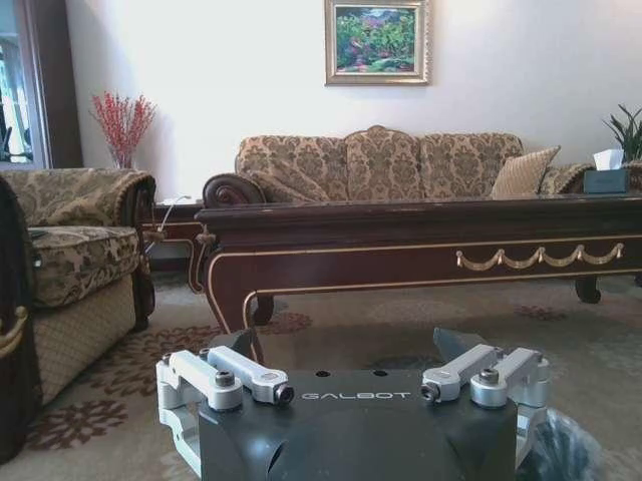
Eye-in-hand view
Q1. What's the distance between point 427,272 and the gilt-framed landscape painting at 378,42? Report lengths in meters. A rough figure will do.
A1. 2.6

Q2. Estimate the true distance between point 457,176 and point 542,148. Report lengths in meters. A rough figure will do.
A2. 0.9

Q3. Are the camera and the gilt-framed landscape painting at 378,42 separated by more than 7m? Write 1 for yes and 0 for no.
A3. 0

